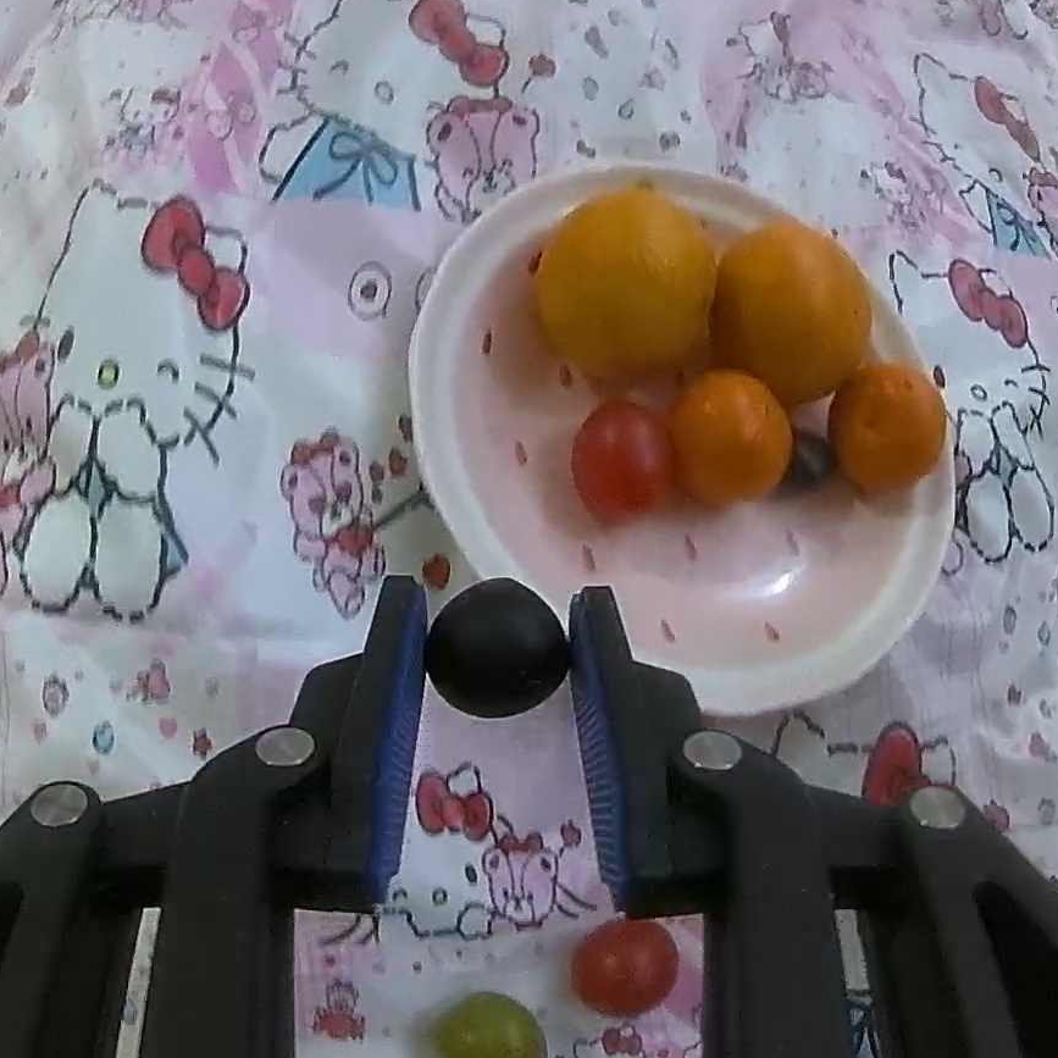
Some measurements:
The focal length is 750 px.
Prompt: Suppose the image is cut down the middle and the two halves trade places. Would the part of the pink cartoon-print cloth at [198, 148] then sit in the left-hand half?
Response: No

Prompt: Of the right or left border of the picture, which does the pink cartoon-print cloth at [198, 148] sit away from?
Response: Right

